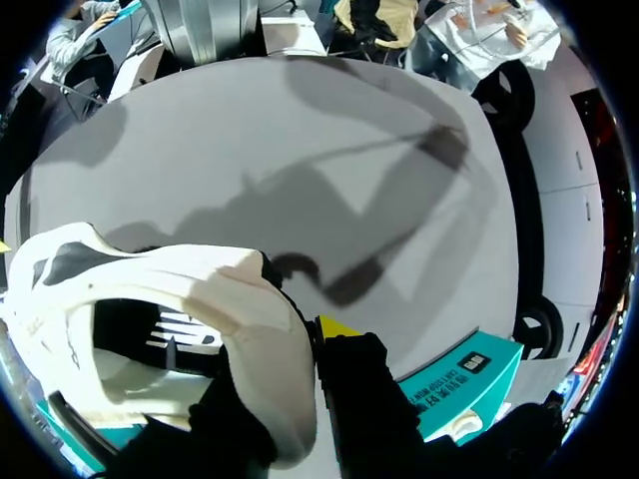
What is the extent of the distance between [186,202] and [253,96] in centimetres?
18.6

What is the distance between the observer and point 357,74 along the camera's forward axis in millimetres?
302

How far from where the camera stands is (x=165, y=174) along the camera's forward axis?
0.228 meters

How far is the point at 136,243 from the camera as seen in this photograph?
21.4 cm

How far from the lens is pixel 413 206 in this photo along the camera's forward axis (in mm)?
307

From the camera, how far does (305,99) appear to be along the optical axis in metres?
0.276

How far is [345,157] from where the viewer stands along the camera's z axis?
11.22 inches

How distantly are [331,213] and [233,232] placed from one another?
0.129 metres

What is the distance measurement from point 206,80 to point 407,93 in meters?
0.383

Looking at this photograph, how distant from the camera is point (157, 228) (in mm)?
223

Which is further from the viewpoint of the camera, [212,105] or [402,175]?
[402,175]

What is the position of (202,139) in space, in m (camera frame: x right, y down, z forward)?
(-0.153, -0.138, 0.241)

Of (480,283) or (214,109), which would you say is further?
(480,283)

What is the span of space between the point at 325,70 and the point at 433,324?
49.4 centimetres

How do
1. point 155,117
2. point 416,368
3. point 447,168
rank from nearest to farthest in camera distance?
point 155,117
point 416,368
point 447,168

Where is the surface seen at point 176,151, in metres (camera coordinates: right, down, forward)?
(-0.190, -0.123, 0.232)

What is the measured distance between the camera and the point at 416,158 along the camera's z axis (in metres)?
0.316

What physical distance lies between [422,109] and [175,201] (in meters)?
0.472

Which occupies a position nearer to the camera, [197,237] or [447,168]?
[197,237]

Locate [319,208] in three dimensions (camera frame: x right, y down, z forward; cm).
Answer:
(1.0, -4.0, 27.3)

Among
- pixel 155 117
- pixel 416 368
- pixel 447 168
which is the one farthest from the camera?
pixel 447 168

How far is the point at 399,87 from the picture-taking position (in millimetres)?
323

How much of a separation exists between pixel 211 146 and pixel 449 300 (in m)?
0.467
